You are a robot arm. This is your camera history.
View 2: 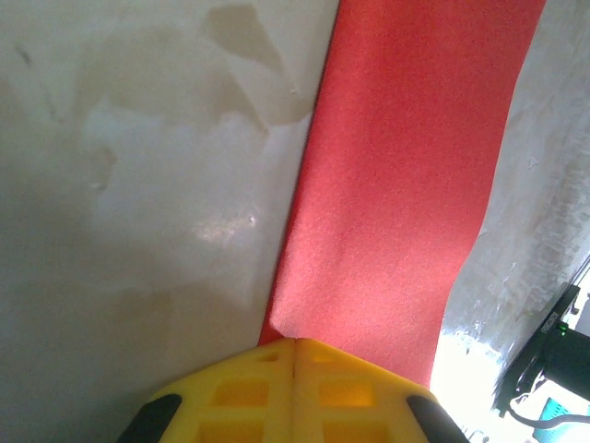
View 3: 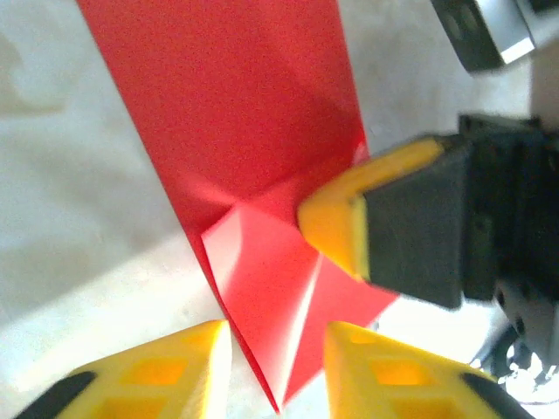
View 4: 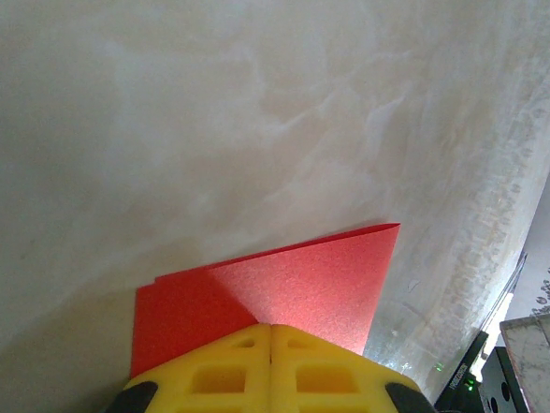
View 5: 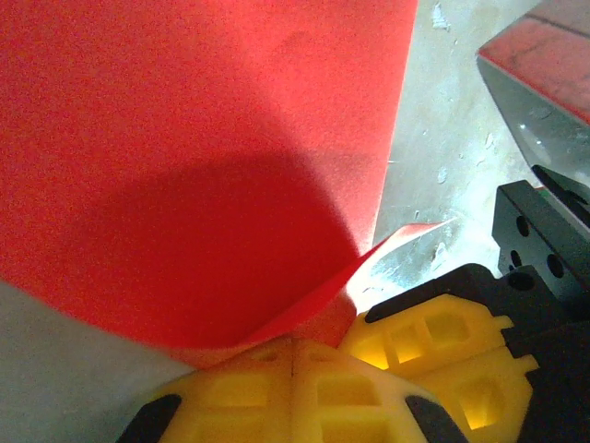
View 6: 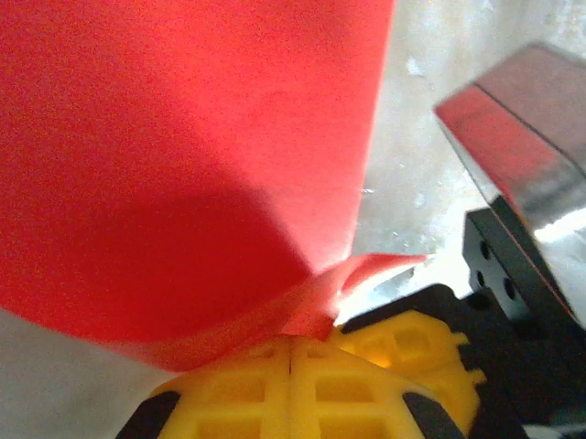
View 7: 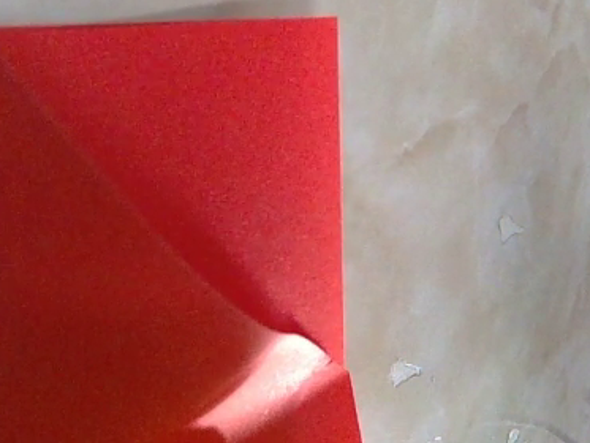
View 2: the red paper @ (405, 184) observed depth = 10.2 centimeters
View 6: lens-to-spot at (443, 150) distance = 14.9 centimeters
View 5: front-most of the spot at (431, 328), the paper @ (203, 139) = the paper @ (203, 139)
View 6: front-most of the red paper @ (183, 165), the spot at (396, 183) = the red paper @ (183, 165)
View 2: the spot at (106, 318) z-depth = 5.7 centimeters
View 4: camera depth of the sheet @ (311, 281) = 10.1 centimeters
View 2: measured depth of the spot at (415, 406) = 6.1 centimeters
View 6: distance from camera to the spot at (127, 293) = 6.7 centimeters
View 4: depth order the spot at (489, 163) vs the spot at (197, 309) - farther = the spot at (489, 163)
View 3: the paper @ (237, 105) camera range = 13.0 centimeters
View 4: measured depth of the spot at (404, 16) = 9.7 centimeters
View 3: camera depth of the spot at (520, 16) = 10.0 centimeters
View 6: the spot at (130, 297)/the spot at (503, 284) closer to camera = the spot at (130, 297)
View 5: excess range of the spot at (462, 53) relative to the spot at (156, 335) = 5.3 centimeters
